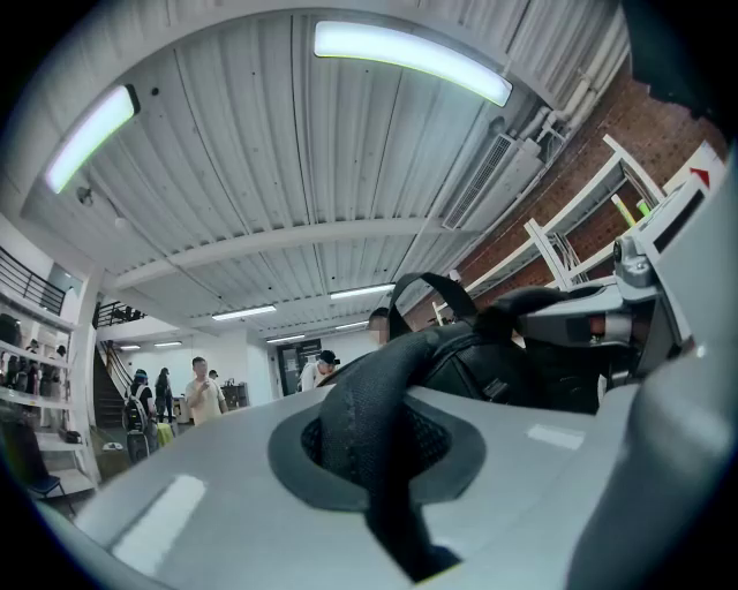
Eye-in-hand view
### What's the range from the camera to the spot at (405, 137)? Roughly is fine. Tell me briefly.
About 1.2m from the camera.

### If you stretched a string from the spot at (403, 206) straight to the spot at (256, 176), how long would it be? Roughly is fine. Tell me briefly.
Best guess: 1.6m.

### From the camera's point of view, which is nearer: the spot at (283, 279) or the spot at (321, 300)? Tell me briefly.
The spot at (283, 279) sits closer.

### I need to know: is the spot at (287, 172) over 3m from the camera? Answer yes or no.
no

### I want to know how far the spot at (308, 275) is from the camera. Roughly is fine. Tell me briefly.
Around 2.9m.

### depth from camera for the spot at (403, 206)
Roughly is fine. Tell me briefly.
The camera is 2.0m from the spot at (403, 206).

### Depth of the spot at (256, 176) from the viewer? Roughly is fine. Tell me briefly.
The spot at (256, 176) sits about 1.2m away.

